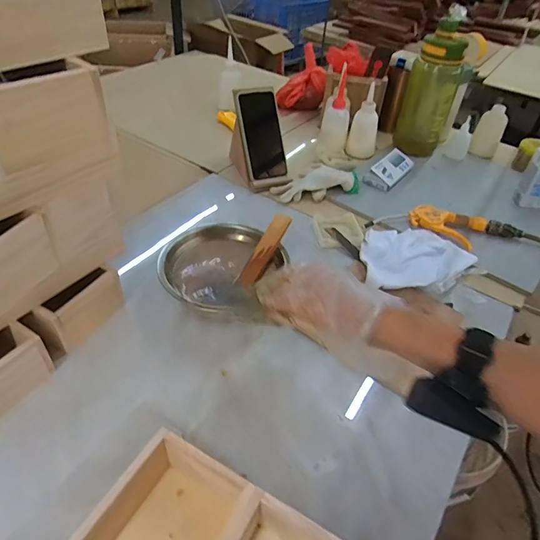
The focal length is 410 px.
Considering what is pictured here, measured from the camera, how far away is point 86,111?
345 millimetres

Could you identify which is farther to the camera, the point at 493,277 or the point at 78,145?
the point at 493,277

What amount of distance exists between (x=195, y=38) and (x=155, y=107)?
4.860 feet

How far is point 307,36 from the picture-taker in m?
2.113

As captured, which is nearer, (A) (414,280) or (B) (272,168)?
(A) (414,280)

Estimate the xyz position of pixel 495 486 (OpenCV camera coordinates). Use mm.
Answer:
(621, 596, 1126)

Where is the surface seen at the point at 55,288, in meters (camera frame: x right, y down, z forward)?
(-0.256, 0.022, 0.489)

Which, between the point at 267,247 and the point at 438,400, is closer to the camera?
the point at 438,400

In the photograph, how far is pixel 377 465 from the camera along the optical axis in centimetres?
44.1

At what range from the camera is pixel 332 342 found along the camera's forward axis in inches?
15.40

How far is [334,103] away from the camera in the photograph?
35.53 inches

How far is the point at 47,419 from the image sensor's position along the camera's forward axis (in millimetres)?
441

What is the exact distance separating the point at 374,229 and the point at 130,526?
0.565m

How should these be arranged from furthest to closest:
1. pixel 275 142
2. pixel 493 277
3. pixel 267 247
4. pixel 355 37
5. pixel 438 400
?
1. pixel 355 37
2. pixel 275 142
3. pixel 493 277
4. pixel 267 247
5. pixel 438 400

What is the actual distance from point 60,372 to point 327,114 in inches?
29.86

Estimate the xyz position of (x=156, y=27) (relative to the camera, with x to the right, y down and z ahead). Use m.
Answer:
(-0.644, -1.376, 2.325)

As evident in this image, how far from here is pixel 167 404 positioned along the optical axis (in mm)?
463

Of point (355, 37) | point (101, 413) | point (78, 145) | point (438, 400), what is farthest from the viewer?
point (355, 37)

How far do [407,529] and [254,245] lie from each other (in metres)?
0.397

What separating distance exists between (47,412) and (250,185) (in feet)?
1.781

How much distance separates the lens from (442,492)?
0.416m

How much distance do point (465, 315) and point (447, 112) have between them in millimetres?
545

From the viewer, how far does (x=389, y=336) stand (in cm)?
38.7
